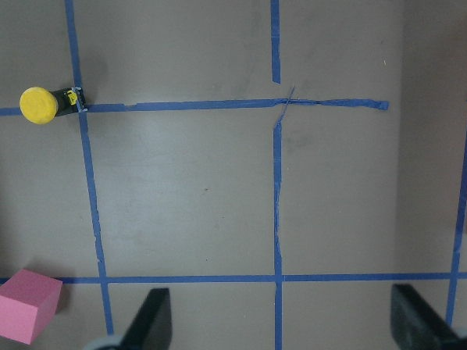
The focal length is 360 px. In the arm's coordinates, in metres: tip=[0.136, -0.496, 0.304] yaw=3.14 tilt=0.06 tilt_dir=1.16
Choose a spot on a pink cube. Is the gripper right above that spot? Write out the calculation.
Pink cube: at (30, 294)
Where the gripper would land: (268, 170)
Offset right in the picture ≈ -0.309 m
Offset up in the picture ≈ -0.149 m
Picture right, in the arm's axes = (cos(yaw), sin(yaw)) = (cos(3.14), sin(3.14)) = (-1.000, 0.002)
Picture up, in the arm's axes = (-sin(yaw), cos(yaw)) = (-0.002, -1.000)
Move = offset right × picture right + offset up × picture up = -0.309 × (-1.000, 0.002) + (-0.149) × (-0.002, -1.000) = (0.309, 0.148) m
New position = tip + move = (0.136, -0.496) + (0.309, 0.148) = (0.445, -0.348) m
Length of the move = √(0.309² + 0.148²) = 0.343 m
Lined up (within 0.02 m)? 0.343 ≥ 0.02, so no
